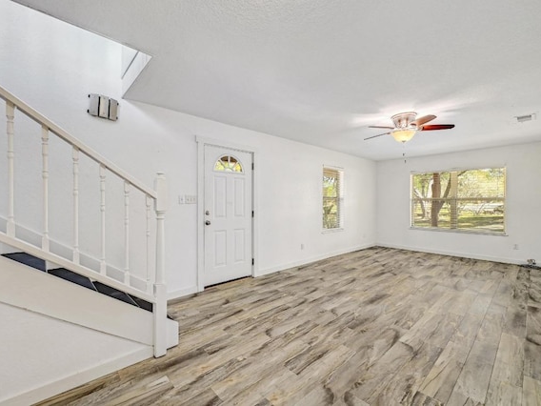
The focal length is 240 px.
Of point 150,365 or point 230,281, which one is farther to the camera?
point 230,281

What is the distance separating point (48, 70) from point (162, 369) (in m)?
2.90

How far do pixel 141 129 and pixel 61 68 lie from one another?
34.1 inches

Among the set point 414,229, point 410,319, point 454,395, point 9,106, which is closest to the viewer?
point 9,106

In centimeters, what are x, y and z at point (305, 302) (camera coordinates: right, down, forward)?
(42, 124, 297)

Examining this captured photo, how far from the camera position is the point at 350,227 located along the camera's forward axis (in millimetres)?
6049

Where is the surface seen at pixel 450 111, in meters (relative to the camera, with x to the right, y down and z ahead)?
(2.32, -1.18, 3.22)

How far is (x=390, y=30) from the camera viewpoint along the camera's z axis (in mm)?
1704

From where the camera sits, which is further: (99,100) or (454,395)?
(99,100)

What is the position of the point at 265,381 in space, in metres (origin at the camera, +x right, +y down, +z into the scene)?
(-0.04, 1.25, 1.65)

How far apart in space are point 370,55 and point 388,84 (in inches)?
23.7

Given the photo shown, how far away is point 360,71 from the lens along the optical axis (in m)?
2.22

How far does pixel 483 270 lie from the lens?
458cm

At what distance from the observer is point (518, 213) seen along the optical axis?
16.5 feet

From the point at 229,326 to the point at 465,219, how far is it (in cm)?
599

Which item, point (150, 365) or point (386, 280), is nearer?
point (150, 365)

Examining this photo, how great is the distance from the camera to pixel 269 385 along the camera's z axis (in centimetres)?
162

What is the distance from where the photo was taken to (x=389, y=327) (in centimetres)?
244

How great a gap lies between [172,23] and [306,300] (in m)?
3.08

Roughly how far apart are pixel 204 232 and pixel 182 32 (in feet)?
7.69

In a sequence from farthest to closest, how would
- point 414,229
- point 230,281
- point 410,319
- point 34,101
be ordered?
point 414,229 → point 230,281 → point 410,319 → point 34,101

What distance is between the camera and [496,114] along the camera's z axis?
11.0 ft

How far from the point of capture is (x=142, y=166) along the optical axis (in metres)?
2.75
